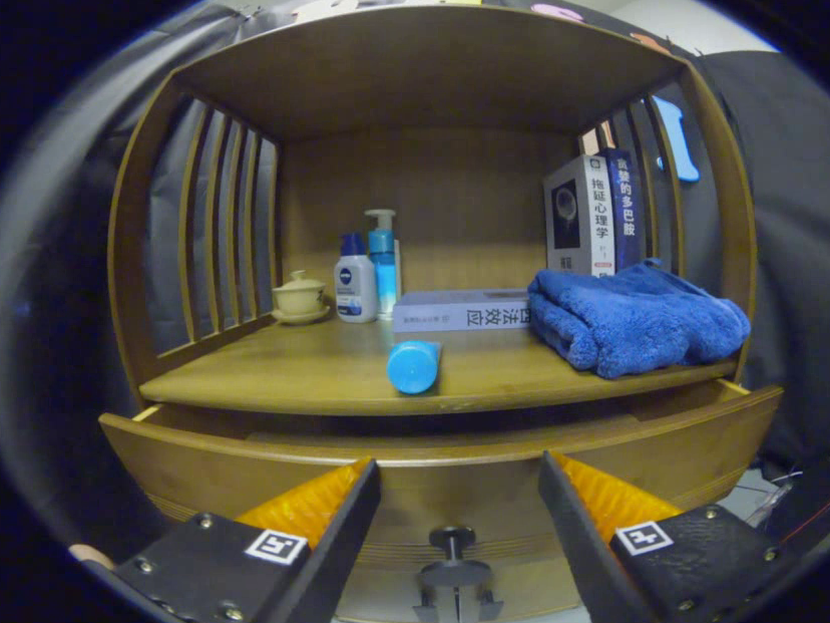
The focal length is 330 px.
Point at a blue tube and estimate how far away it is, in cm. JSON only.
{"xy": [414, 367], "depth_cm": 19.9}
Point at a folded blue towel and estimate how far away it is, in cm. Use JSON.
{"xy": [636, 319], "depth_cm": 20.5}
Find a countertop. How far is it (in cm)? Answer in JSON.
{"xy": [310, 370], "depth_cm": 25.3}
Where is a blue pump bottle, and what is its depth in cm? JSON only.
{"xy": [383, 254], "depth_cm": 44.5}
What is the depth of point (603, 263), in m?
0.37
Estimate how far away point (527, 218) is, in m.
0.52
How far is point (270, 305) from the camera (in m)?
0.47
